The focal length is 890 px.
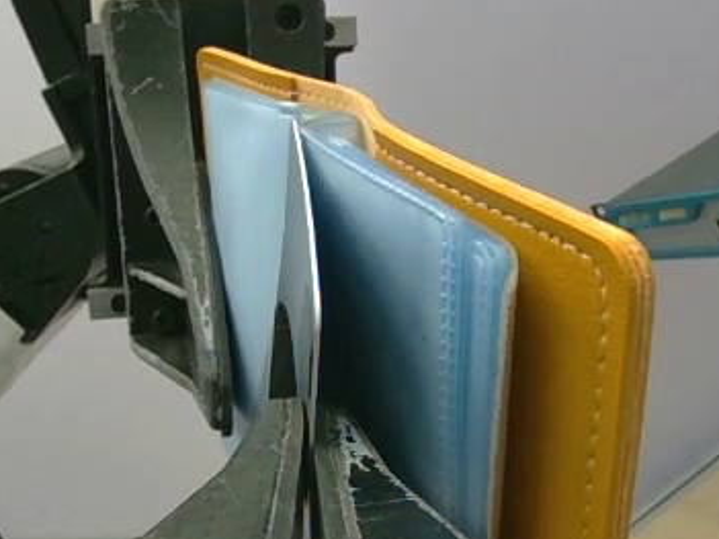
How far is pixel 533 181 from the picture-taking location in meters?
0.85

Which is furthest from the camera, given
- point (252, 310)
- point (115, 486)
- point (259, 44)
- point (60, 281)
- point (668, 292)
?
point (668, 292)

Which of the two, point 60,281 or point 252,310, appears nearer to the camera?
point 252,310

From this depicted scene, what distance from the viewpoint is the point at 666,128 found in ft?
2.90

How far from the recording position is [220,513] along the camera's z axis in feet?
0.30

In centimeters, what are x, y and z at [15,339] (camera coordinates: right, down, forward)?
(-14.8, 3.0, 37.6)

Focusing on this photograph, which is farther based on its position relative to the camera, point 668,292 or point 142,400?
point 668,292

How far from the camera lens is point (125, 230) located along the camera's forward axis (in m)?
0.25

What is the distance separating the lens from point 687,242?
554mm

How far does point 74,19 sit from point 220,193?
169 millimetres

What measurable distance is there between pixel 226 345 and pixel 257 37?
0.314 ft

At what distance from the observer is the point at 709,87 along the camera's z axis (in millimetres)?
894

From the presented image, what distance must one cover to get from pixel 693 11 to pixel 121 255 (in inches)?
30.54

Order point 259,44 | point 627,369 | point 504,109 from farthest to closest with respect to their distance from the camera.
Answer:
point 504,109 > point 259,44 > point 627,369

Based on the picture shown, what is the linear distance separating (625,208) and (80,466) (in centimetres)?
48.2

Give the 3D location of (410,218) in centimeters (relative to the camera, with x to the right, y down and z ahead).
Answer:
(0.6, -0.7, 11.6)

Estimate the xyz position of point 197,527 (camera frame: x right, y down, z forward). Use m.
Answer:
(-0.016, 0.025, 0.087)

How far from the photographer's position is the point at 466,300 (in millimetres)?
108

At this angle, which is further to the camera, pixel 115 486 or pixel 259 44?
pixel 115 486

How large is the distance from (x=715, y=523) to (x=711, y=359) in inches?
8.07

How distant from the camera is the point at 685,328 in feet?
2.98

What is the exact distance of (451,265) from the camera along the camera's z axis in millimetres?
109

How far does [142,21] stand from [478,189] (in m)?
0.15
